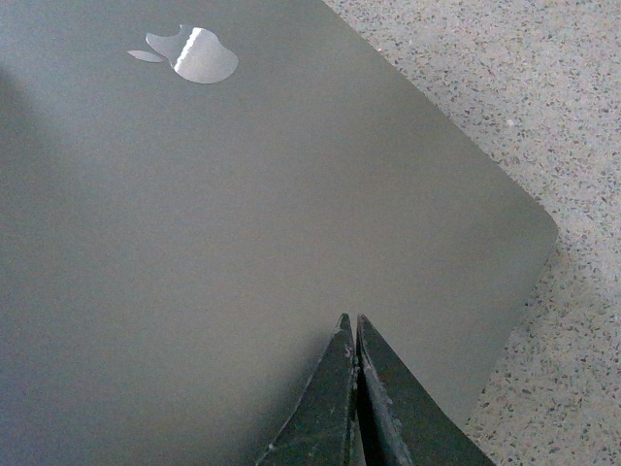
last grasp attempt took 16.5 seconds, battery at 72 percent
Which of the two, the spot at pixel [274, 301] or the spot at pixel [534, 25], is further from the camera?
The spot at pixel [534, 25].

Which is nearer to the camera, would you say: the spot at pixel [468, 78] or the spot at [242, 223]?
The spot at [242, 223].

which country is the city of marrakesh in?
marrakesh is in morocco.

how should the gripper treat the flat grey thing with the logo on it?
gently, without scratching or dropping it

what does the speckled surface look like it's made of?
it looks like granite or some similar speckled stone.

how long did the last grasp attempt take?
the last grasp attempt took 16.5 seconds.

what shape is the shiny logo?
an apple with a bite missing

